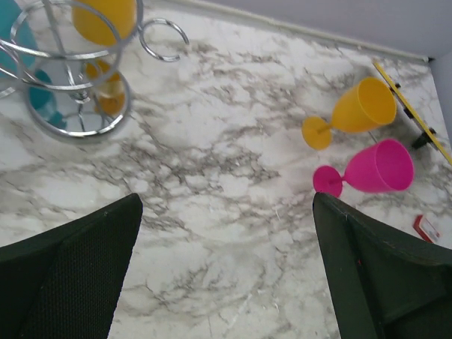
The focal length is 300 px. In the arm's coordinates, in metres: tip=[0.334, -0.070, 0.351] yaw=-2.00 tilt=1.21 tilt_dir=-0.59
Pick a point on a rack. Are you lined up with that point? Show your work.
Rack: at (85, 115)
Going straight down, the gripper lands at: (149, 236)
Offset right in the image ~ -0.110 m
Offset up in the image ~ 0.173 m
Image right, in the arm's axes = (cos(yaw), sin(yaw)) = (cos(-2.00), sin(-2.00)) = (-0.416, -0.909)
Image up, in the arm's axes = (-sin(yaw), cos(yaw)) = (0.909, -0.416)
Move = offset right * image right + offset up * image up = -0.110 * (-0.416, -0.909) + 0.173 * (0.909, -0.416) = (0.203, 0.028) m
Goal = tip + move = (0.334, -0.070) + (0.203, 0.028) = (0.537, -0.042) m
Length of the move = sqrt(0.203**2 + 0.028**2) = 0.205 m
Lined up (within 0.02 m)? 0.205 >= 0.02, so no
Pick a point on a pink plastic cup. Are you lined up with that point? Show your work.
Pink plastic cup: at (386, 158)
Going straight down, the gripper lands at: (149, 236)
Offset right in the image ~ 0.368 m
Offset up in the image ~ 0.126 m
Image right, in the arm's axes = (cos(yaw), sin(yaw)) = (cos(-2.00), sin(-2.00)) = (-0.416, -0.909)
Image up, in the arm's axes = (-sin(yaw), cos(yaw)) = (0.909, -0.416)
Move = offset right * image right + offset up * image up = 0.368 * (-0.416, -0.909) + 0.126 * (0.909, -0.416) = (-0.039, -0.387) m
Goal = tip + move = (0.334, -0.070) + (-0.039, -0.387) = (0.295, -0.457) m
Length of the move = sqrt((-0.039)**2 + (-0.387)**2) = 0.389 m
Lined up (within 0.02 m)? 0.389 >= 0.02, so no
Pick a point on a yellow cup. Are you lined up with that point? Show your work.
Yellow cup: at (351, 115)
Going straight down, the gripper lands at: (149, 236)
Offset right in the image ~ 0.292 m
Offset up in the image ~ 0.190 m
Image right, in the arm's axes = (cos(yaw), sin(yaw)) = (cos(-2.00), sin(-2.00)) = (-0.416, -0.909)
Image up, in the arm's axes = (-sin(yaw), cos(yaw)) = (0.909, -0.416)
Move = offset right * image right + offset up * image up = 0.292 * (-0.416, -0.909) + 0.190 * (0.909, -0.416) = (0.051, -0.344) m
Goal = tip + move = (0.334, -0.070) + (0.051, -0.344) = (0.385, -0.414) m
Length of the move = sqrt(0.051**2 + (-0.344)**2) = 0.348 m
Lined up (within 0.02 m)? 0.348 >= 0.02, so no
